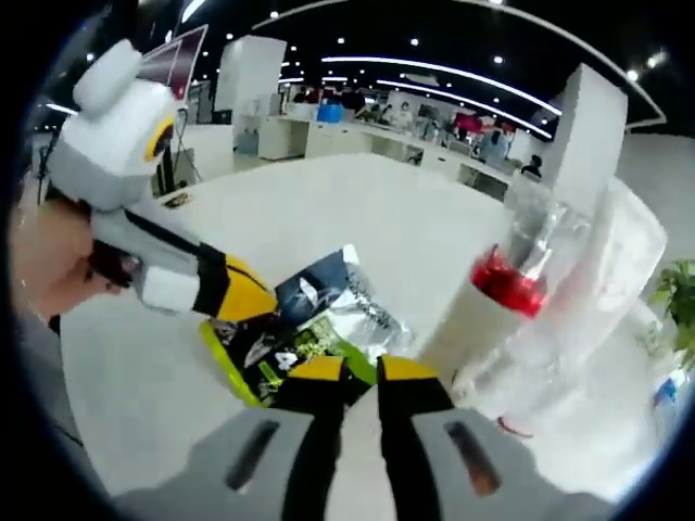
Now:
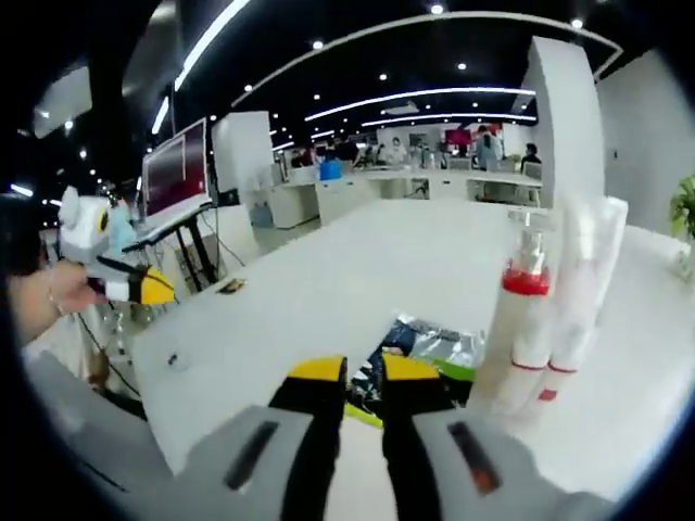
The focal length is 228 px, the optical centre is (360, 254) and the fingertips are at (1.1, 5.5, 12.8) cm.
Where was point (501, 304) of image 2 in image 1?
[463, 303]
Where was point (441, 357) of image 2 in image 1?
[360, 344]
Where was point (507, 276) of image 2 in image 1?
[485, 265]
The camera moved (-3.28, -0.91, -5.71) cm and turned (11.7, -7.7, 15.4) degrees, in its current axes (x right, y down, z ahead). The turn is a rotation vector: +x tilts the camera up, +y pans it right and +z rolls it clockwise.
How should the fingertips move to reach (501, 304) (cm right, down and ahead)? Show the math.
Match in image 1: (463, 303)
Lens distortion: too large to triangulate
Depth by eye ≈ 14.0 cm
Right of the camera ≈ 10.2 cm
Down from the camera ≈ 3.6 cm
Offset = (right, down, depth) - fingertips = (10.2, 3.6, 14.0) - (1.1, 5.5, 12.8) = (9.1, -1.9, 1.2) cm
Between the fingers? no
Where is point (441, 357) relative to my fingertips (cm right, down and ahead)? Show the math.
Match in image 1: (360, 344)
Lens distortion: too large to triangulate
Depth by eye ≈ 22.1 cm
Right of the camera ≈ 8.9 cm
Down from the camera ≈ 11.3 cm
Offset = (right, down, depth) - fingertips = (8.9, 11.3, 22.1) - (1.1, 5.5, 12.8) = (7.8, 5.8, 9.3) cm
Between the fingers? no
